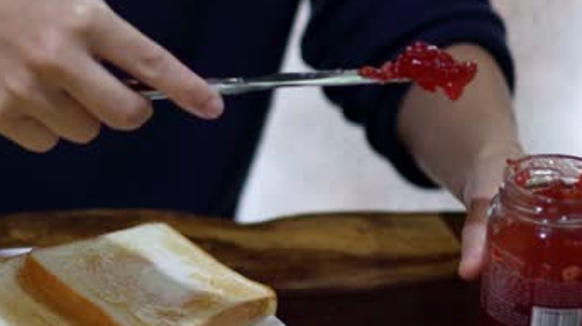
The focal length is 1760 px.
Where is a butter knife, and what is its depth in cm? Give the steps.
Location: (274, 83)
Edge pixels: (126, 83), (406, 80)
Size in the image = sqrt((406 - 126)^2 + (83 - 80)^2) = 280 px
Actual size ≈ 13.6 cm
Distance = focal length * actual size / size in the image = 1760 * 13.6 / 280 = 85.5 cm
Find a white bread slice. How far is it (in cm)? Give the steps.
Location: (146, 291)
Edge pixels: (24, 271), (271, 311)
Size in the image = sqrt((271 - 24)^2 + (311 - 271)^2) = 250 px
Actual size ≈ 13.1 cm
Distance = focal length * actual size / size in the image = 1760 * 13.1 / 250 = 92.2 cm
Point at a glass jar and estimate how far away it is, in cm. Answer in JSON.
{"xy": [552, 267], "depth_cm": 86.2}
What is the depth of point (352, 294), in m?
0.96
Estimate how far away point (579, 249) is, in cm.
86.3
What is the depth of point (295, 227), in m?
1.03
